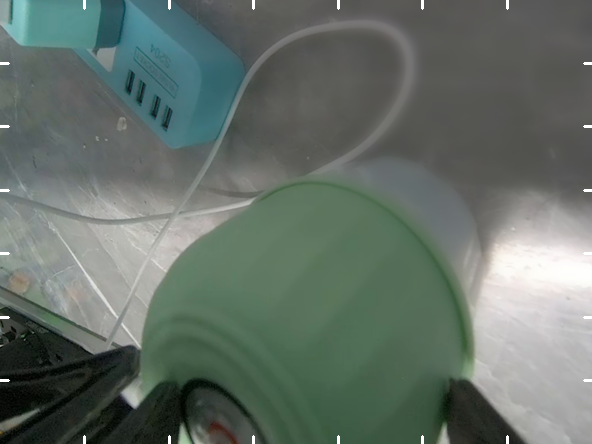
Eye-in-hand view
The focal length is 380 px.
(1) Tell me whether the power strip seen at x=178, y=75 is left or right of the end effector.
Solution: left
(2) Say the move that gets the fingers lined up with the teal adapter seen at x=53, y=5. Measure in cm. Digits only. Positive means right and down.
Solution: (-11, -8)
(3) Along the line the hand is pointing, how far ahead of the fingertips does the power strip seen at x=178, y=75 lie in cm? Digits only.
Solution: 12
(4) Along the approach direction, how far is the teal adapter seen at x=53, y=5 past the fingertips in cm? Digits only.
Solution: 12
